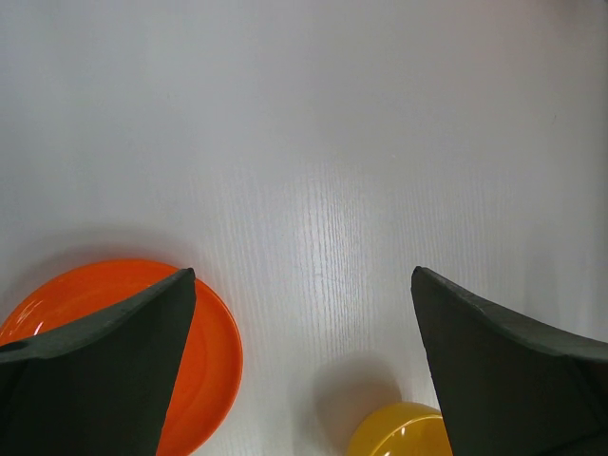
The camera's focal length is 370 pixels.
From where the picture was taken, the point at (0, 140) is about 219 millimeters away.
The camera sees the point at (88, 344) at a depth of 77 millimeters.
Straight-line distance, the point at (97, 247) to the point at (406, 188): 238 millimeters.
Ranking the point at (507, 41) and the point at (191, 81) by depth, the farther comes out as the point at (507, 41).
